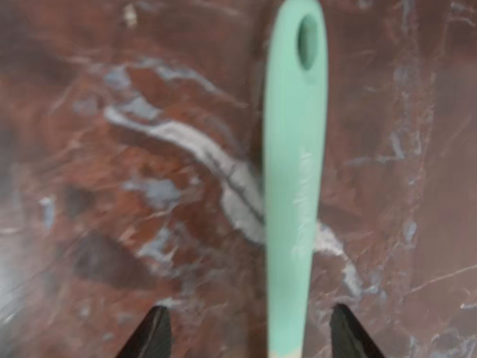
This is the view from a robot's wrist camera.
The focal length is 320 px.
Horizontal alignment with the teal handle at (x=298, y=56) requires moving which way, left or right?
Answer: Right!
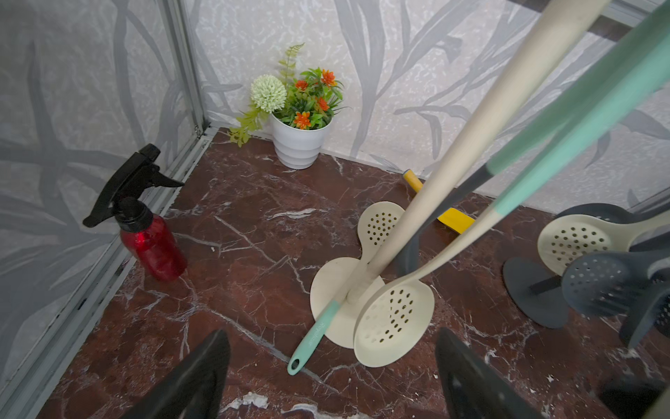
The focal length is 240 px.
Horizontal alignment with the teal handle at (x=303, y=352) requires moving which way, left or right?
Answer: Left!
